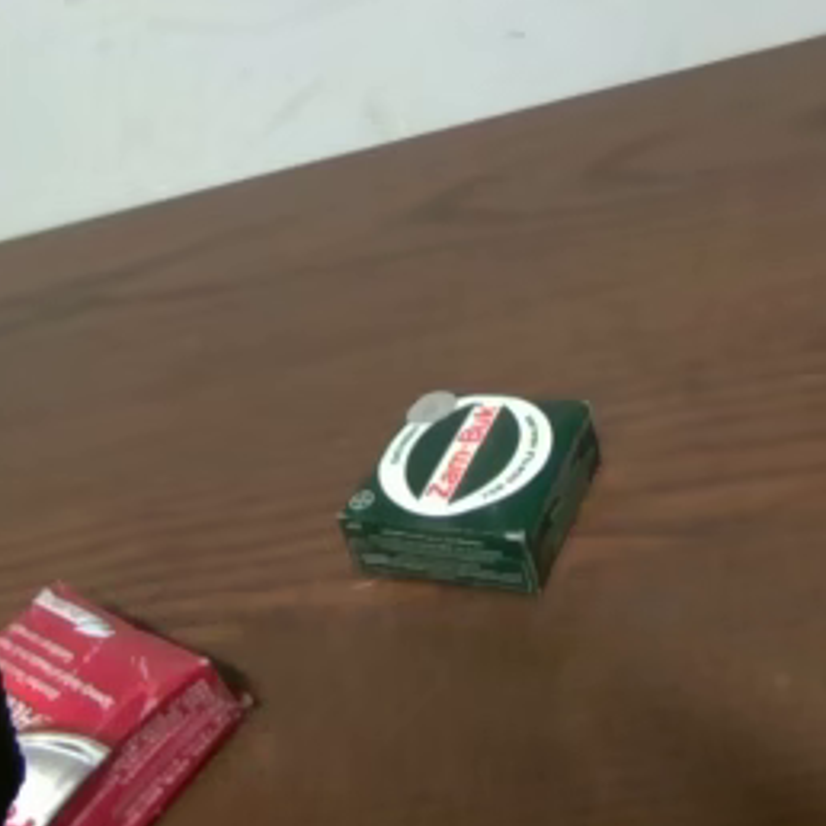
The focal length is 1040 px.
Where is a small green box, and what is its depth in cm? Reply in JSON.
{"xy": [462, 510], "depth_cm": 31.0}
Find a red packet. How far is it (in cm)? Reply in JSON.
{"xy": [123, 702], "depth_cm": 27.0}
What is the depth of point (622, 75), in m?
0.598
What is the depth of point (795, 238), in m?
0.431
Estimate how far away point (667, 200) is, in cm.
48.3
